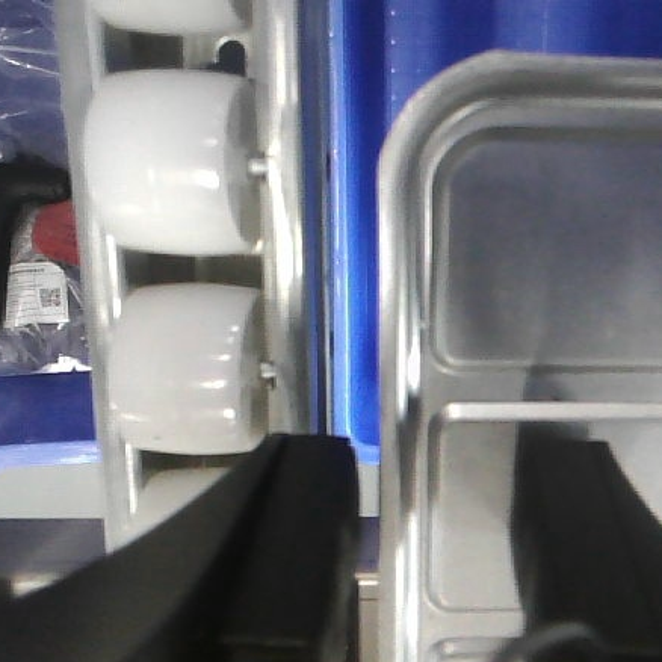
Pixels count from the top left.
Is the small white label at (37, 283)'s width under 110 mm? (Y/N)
Y
